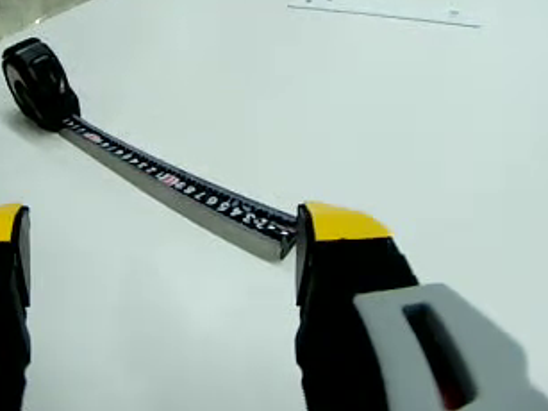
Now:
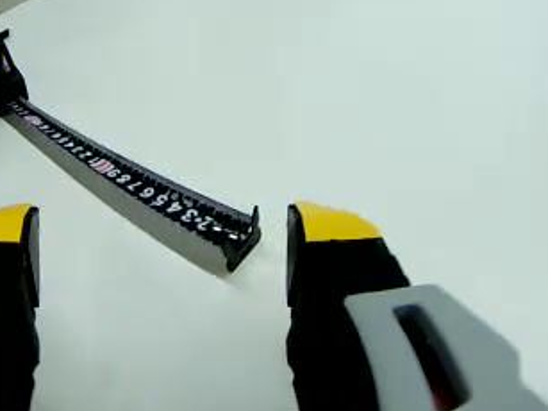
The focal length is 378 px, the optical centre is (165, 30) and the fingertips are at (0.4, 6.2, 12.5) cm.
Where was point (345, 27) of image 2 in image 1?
[358, 66]
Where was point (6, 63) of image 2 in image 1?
[62, 84]
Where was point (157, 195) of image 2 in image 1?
[221, 203]
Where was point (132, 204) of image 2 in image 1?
[200, 211]
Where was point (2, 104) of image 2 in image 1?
[58, 121]
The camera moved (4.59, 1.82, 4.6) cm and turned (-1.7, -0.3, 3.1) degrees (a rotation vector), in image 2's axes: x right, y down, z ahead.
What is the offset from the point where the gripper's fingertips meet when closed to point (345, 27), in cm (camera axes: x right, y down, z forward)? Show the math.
Same point in image 1: (358, 66)
Lens distortion: too large to triangulate
Depth ≈ 30.7 cm
Right of the camera ≈ 15.9 cm
Down from the camera ≈ -0.2 cm
From the fingertips = (right, down, depth) - fingertips = (15.9, -0.2, 30.7) - (0.4, 6.2, 12.5) = (15.5, -6.4, 18.2) cm
Between the fingers? no
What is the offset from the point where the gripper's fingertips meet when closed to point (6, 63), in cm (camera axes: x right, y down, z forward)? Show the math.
Same point in image 1: (62, 84)
Lens distortion: too large to triangulate
Depth ≈ 32.0 cm
Right of the camera ≈ -14.4 cm
Down from the camera ≈ 3.0 cm
From the fingertips = (right, down, depth) - fingertips = (-14.4, 3.0, 32.0) - (0.4, 6.2, 12.5) = (-14.8, -3.2, 19.5) cm
Between the fingers? no
